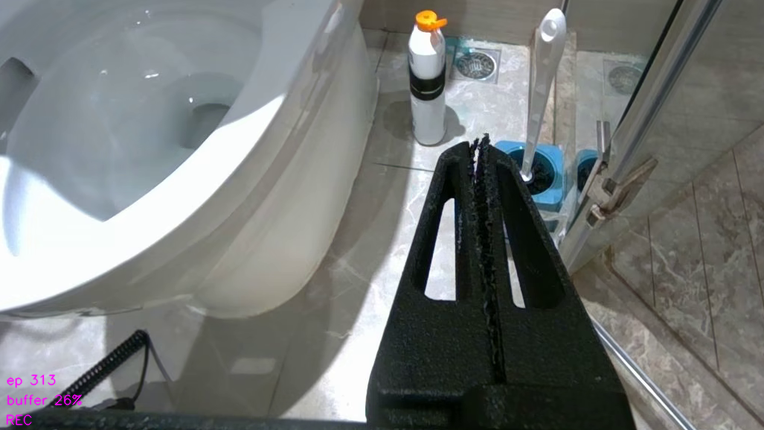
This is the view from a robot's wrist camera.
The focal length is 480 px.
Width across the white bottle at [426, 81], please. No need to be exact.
0.05 m
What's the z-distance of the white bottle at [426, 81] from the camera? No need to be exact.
0.70 m
